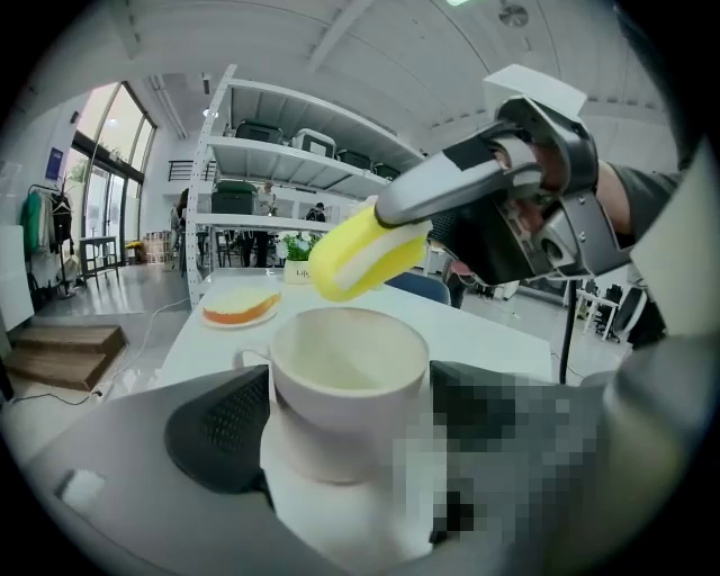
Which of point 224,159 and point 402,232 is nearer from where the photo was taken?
point 402,232

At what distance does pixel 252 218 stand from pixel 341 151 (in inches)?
32.74

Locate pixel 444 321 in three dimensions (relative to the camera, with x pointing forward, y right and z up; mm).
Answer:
(346, 197, -80)

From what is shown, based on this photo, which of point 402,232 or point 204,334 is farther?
point 204,334

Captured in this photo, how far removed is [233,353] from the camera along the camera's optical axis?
17.7cm

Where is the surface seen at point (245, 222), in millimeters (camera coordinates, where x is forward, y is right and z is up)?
(754, -565, 324)

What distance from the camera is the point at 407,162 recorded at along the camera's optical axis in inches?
58.07

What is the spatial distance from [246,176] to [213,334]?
145.1 centimetres

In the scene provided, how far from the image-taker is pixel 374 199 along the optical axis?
464mm

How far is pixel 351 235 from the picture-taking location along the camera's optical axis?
4.20 inches

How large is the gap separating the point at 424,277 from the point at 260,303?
1.785 feet

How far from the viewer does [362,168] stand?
1166 mm

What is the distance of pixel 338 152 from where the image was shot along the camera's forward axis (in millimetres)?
1078

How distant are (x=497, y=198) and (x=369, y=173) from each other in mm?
1258

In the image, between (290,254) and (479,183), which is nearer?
(479,183)

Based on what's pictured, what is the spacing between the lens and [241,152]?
71.0 cm

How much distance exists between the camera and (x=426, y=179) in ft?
0.264

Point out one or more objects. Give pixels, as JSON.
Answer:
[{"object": "cup", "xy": [348, 378]}]
